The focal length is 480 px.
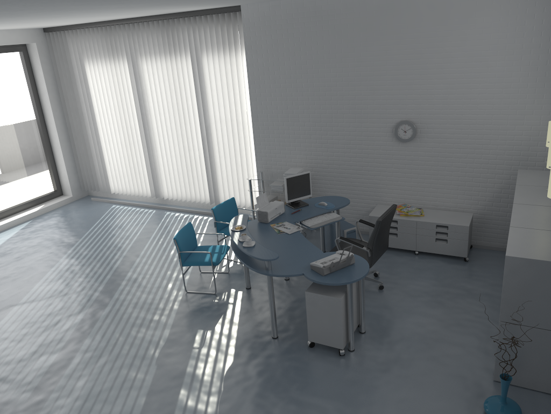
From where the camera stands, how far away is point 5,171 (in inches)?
334

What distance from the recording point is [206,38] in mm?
7066

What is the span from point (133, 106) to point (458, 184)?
5416mm

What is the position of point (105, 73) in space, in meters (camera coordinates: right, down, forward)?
(-2.94, -2.30, 8.22)

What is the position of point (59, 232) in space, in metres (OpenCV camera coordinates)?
(-3.58, 0.41, 7.91)

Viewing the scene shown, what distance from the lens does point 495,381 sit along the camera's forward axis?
12.9 feet

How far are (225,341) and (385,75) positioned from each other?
3.74m

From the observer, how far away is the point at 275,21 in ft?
21.0

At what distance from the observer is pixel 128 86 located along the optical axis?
8056 mm

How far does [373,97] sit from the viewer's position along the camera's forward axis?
6.16m

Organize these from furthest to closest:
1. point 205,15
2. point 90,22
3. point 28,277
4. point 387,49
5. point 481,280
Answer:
point 90,22 > point 205,15 > point 28,277 > point 387,49 > point 481,280

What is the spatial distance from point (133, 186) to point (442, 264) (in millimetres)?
5628

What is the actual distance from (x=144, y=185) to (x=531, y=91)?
6.35 m

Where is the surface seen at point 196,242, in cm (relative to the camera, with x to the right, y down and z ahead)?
(-99, 45, 596)

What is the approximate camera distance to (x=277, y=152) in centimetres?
710

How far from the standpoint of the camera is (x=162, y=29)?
7.38 m

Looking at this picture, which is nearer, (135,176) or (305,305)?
(305,305)

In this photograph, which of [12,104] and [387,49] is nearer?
[387,49]

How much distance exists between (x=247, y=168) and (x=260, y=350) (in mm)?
3543

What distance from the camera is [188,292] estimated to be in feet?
18.7

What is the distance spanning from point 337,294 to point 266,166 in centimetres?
340

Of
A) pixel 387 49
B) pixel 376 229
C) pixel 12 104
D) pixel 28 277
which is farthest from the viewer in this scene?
pixel 12 104

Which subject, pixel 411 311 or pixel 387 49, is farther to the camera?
pixel 387 49
